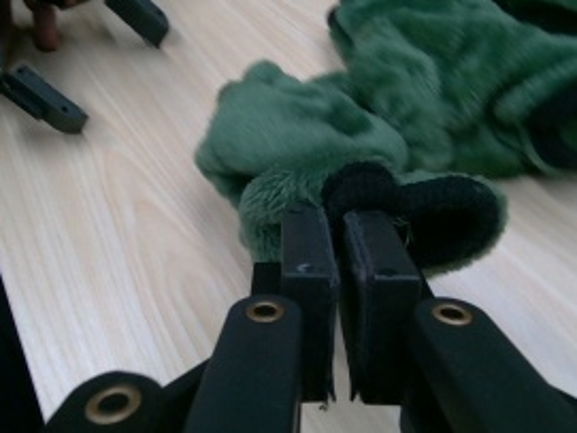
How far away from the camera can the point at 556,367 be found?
0.170m

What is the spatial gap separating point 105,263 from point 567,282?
0.647 feet

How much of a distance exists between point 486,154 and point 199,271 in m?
0.137

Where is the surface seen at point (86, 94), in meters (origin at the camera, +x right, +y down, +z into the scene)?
(-0.123, -0.074, 0.278)

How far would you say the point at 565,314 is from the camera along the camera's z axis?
0.180 meters

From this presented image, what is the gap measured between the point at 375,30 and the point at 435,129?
0.196 feet

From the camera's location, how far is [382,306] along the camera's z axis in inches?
2.91

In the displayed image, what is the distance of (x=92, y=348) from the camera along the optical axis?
7.44 inches

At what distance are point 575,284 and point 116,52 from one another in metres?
0.289

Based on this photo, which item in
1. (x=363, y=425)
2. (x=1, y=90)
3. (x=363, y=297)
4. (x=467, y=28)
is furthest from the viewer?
(x=1, y=90)

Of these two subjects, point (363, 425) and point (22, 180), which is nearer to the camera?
point (363, 425)

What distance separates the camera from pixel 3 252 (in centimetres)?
21.9

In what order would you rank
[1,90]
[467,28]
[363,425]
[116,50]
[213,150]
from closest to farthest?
[363,425] < [213,150] < [467,28] < [1,90] < [116,50]

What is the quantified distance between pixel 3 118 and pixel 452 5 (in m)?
0.264

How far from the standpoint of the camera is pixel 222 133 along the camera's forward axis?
0.596 ft

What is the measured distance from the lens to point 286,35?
0.293 metres

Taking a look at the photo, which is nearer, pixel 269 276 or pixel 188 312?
pixel 269 276

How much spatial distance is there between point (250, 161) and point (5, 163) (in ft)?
0.531

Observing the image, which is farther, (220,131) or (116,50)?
(116,50)

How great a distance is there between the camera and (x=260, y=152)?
0.172 meters

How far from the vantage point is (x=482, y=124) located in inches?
7.90

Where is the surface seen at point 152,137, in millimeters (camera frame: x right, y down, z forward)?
(-75, -43, 252)

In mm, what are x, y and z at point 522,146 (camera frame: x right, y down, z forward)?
(101, -30, 199)
